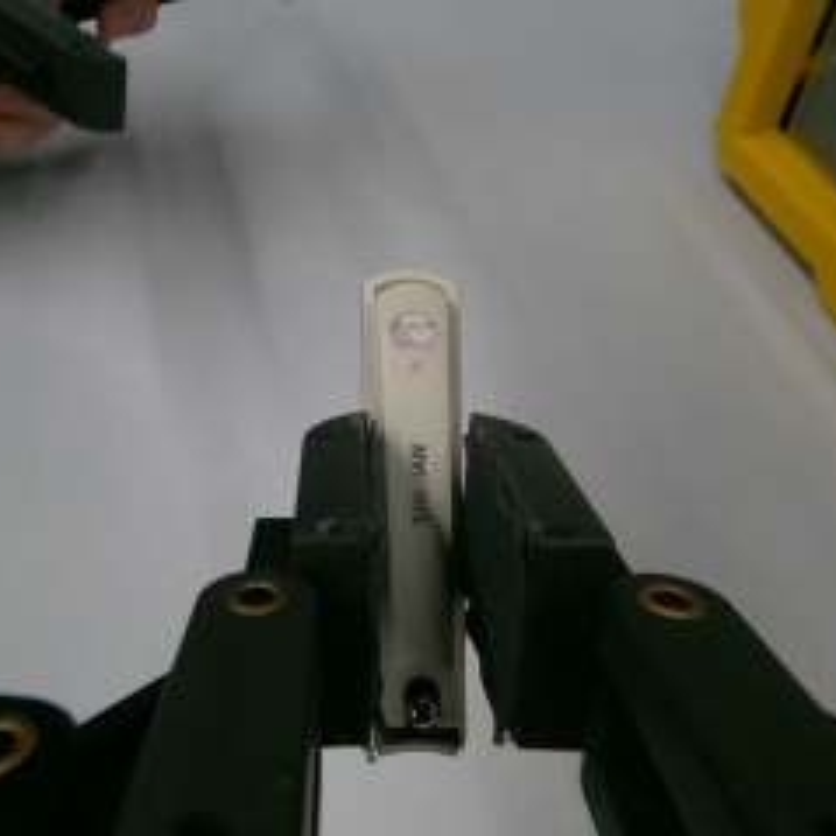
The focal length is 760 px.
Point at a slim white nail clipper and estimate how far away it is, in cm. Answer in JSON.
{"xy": [411, 302], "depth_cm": 9.7}
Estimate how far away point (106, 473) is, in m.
0.255
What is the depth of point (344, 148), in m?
0.335
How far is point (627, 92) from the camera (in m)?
0.335
